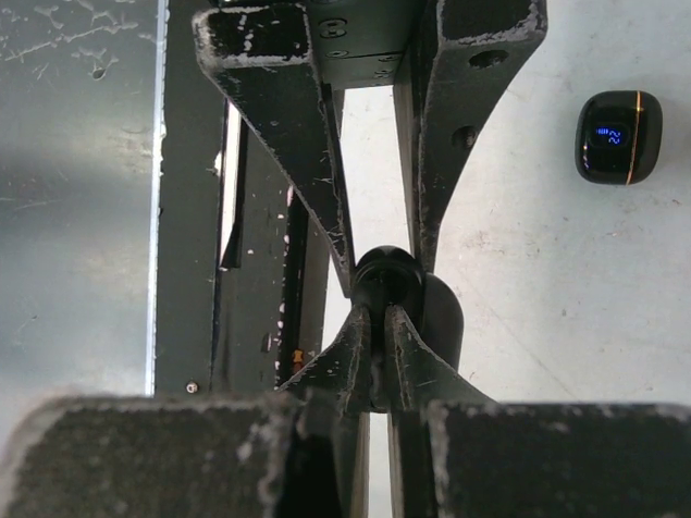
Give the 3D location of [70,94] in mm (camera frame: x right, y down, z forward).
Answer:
(-237, -143, 420)

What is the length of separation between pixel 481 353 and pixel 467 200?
0.344ft

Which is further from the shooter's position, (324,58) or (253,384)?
(253,384)

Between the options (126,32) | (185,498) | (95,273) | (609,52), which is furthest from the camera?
(95,273)

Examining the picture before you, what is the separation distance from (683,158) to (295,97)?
10.40 inches

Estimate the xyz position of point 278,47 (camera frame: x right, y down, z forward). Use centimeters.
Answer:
(-1.2, -3.9, 8.7)

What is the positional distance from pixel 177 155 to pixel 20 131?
0.582 ft

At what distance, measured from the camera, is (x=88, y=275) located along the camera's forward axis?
43.6 centimetres

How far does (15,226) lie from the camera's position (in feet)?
1.52

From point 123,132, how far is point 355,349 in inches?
14.75

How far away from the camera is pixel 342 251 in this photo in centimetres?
16.0

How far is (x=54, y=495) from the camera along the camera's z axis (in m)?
0.03

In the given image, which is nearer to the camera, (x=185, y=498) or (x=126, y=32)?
(x=185, y=498)

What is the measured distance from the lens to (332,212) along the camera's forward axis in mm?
145

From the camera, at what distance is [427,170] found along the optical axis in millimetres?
133

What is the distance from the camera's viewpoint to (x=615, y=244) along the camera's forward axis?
0.913ft

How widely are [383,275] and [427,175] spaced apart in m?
0.04

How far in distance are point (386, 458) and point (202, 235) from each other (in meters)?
0.36

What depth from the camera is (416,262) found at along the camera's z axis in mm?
160

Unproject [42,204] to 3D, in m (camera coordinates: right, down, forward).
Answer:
(-0.276, -0.050, 0.447)

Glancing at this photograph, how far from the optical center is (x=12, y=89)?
445mm

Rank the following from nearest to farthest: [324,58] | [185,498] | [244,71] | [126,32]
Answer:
[185,498] < [244,71] < [324,58] < [126,32]

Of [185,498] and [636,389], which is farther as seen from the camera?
[636,389]
